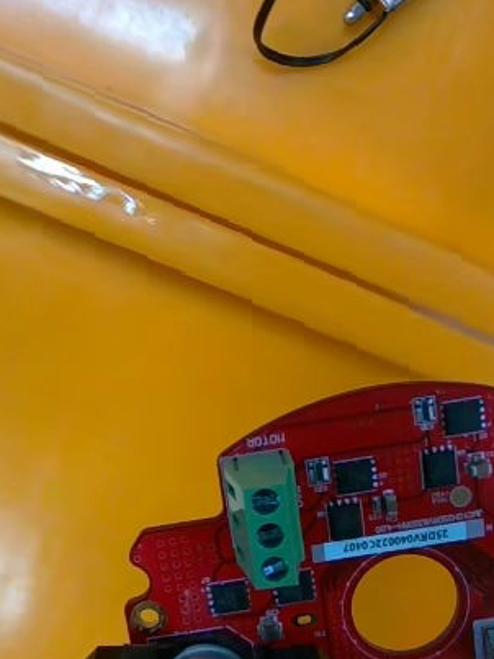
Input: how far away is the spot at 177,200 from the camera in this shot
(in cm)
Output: It's roughly 16.5 cm from the lens.
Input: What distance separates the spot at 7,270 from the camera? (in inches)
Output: Roughly 9.0 in.
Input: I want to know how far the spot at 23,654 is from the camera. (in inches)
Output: Its depth is about 10.3 in.
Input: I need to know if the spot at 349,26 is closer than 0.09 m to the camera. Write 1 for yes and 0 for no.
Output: 0
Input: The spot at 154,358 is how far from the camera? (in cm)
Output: About 23.8 cm.
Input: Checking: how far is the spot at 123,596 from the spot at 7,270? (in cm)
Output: Approximately 13.9 cm.
